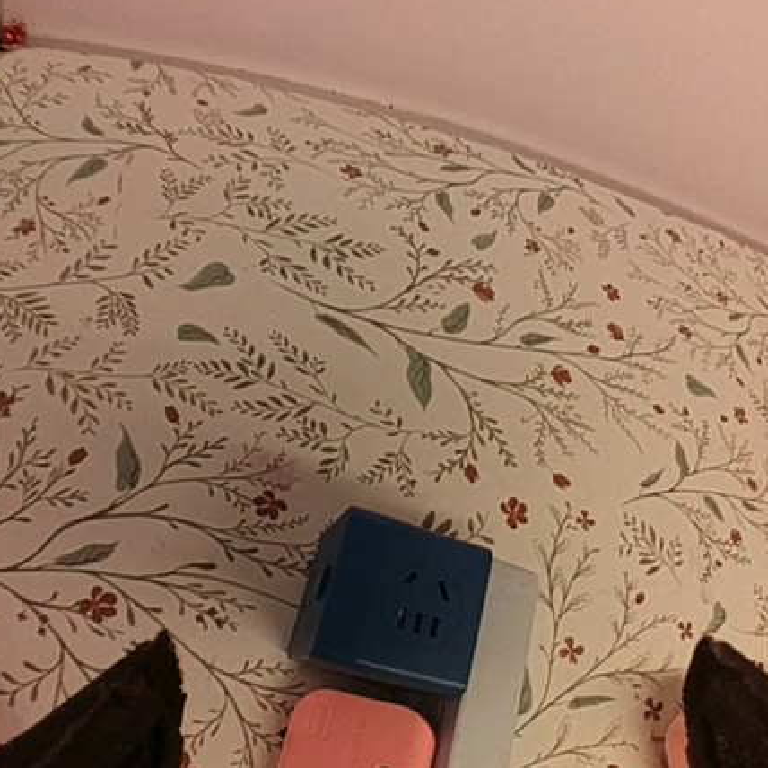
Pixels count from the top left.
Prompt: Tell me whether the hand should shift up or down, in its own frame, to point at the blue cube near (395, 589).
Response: down

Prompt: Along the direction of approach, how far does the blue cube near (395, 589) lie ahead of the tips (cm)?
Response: approximately 9.2 cm

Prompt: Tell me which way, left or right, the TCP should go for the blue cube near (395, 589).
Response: left

